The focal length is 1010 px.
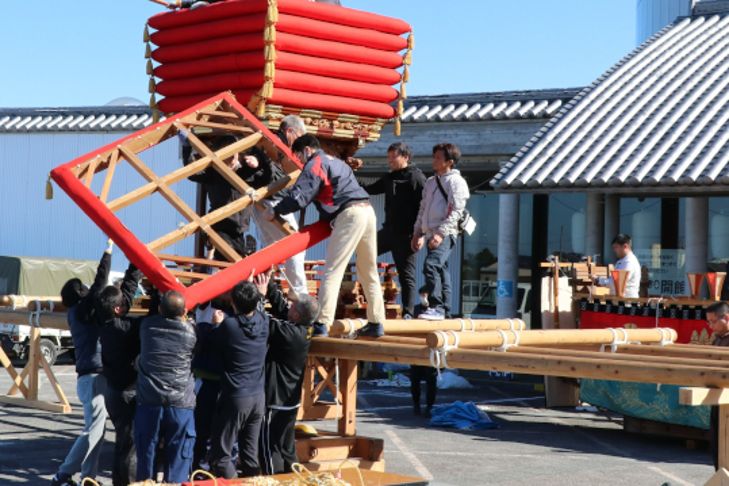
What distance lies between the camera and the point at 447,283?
1020cm

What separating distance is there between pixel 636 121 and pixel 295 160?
34.3 feet

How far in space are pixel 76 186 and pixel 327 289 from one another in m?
2.18

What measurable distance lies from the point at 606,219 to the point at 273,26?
32.1ft

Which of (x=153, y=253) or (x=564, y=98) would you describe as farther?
(x=564, y=98)

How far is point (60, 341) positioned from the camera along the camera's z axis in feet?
74.6

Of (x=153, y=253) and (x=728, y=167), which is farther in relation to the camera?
(x=728, y=167)

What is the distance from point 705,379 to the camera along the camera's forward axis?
635 cm

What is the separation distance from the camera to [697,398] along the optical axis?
6207 millimetres

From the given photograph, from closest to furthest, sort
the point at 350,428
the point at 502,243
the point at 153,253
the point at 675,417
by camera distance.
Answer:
1. the point at 153,253
2. the point at 350,428
3. the point at 675,417
4. the point at 502,243

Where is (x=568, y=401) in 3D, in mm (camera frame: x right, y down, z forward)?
(3572, 2766, 17691)

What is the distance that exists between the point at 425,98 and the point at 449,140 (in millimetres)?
1410

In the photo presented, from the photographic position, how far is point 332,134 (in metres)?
10.0

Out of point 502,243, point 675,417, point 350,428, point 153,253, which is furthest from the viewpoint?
point 502,243

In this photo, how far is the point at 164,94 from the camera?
1045 cm

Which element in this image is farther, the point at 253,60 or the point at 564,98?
the point at 564,98

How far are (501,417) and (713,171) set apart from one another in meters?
5.07

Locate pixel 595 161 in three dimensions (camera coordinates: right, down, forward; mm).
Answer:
(3783, -1328, 16477)

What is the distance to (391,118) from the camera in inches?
419

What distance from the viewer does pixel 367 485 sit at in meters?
8.03

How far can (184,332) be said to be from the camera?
325 inches

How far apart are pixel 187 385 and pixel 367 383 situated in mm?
12877

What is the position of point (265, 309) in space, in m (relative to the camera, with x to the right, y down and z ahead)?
(-0.95, 0.63, 9.70)
